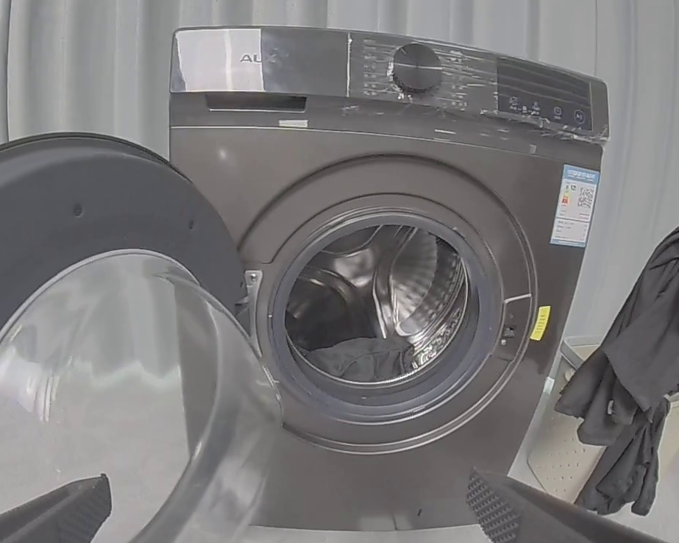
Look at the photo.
<question>Say the depth of pixel (389, 176). Use inches.</question>
<answer>19.2 inches</answer>
<question>Distance, pixel (528, 153) to pixel (389, 176) in inches?</question>
<answer>7.7 inches</answer>
<question>How far does pixel (304, 474) lie from the point of view of this shot in inches?</question>
<answer>24.1 inches</answer>
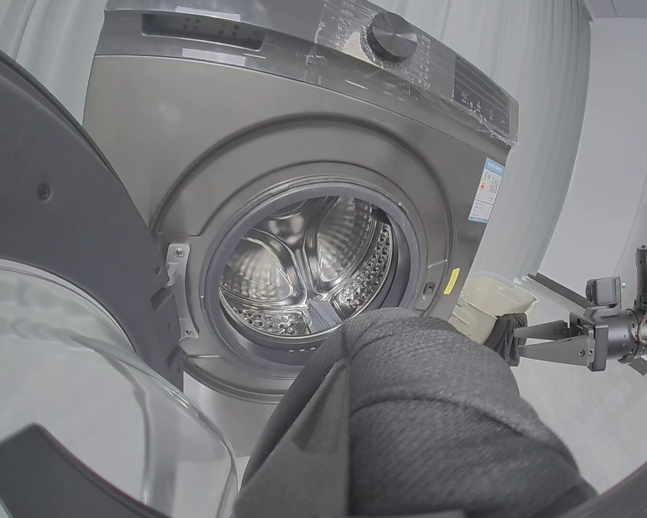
<question>Say the depth of pixel (343, 310). Use inches.</question>
<answer>21.2 inches</answer>
<question>Distance, pixel (343, 310) to pixel (213, 41) in inches?</question>
<answer>20.1 inches</answer>
<question>How far does pixel (509, 47) lie from the point of view of this shot in inches?</question>
<answer>28.9 inches</answer>
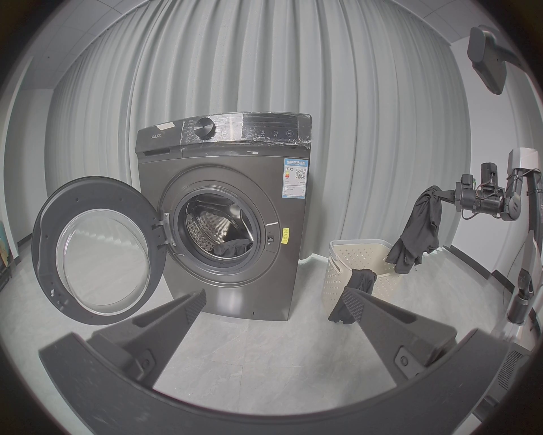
<question>Say the depth of pixel (301, 344). Use inches.</question>
<answer>20.4 inches</answer>
<question>Distance, pixel (217, 306) to pixel (159, 272) in inches?</question>
<answer>12.2 inches</answer>
<question>How far does pixel (344, 265) lie from the point of view of this shot in inches?</question>
<answer>21.2 inches</answer>
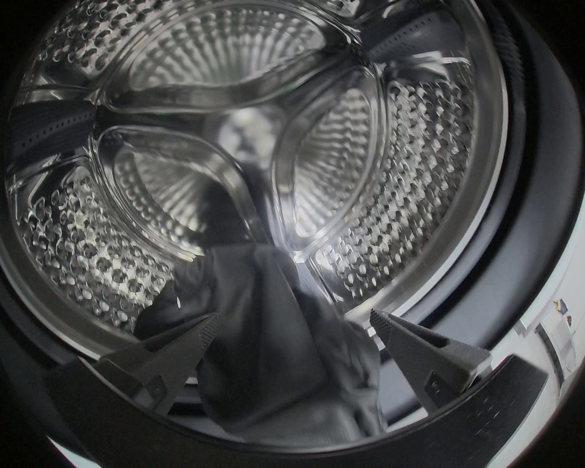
<question>Say the depth of pixel (422, 176). Use inches.</question>
<answer>7.1 inches</answer>
<question>Distance, pixel (422, 176) to pixel (253, 213) in inches?</question>
<answer>10.8 inches</answer>
<question>How far does pixel (172, 135) lie from the point of view of this shot in inches?</question>
<answer>6.5 inches</answer>
